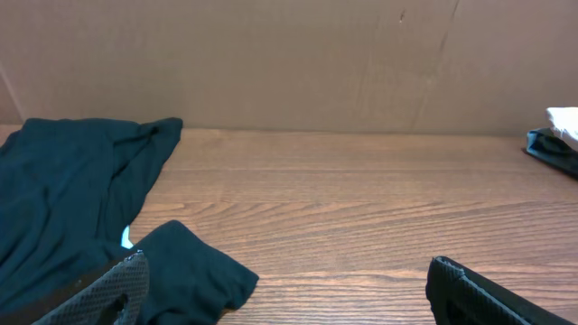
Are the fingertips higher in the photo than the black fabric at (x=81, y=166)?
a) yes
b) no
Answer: b) no
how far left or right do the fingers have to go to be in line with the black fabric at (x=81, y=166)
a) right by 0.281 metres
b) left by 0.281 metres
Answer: b) left by 0.281 metres
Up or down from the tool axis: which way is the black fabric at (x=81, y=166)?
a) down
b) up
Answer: a) down
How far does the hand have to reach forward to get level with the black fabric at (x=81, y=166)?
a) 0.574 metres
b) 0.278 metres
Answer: b) 0.278 metres
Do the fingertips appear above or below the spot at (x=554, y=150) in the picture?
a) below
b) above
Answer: a) below
